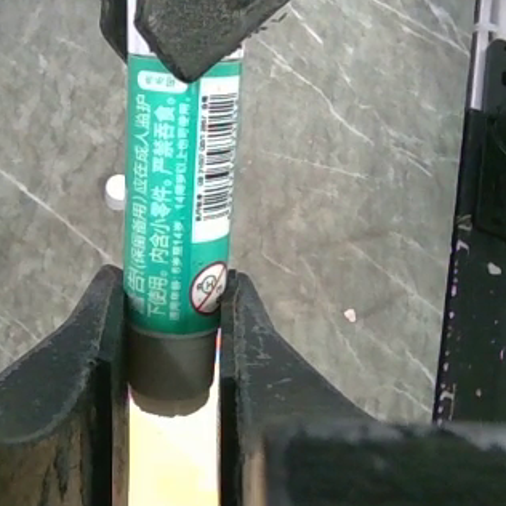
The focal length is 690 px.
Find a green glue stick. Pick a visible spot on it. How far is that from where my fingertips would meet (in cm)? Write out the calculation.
Where the fingertips would meet: at (184, 282), depth ≈ 14.9 cm
Green glue stick: at (183, 116), depth ≈ 10.8 cm
Forward = object depth − fingertip depth = 10.8 − 14.9 = -4.1 cm
Right of the fingertips ≈ 0.1 cm
Down from the fingertips ≈ -3.1 cm
Total distance = √(forward² + right² + down²) = √((-4.1)² + 0.1² + (-3.1)²) = 5.1 cm
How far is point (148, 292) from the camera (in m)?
0.121
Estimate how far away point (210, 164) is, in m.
0.113
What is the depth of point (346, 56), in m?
0.612
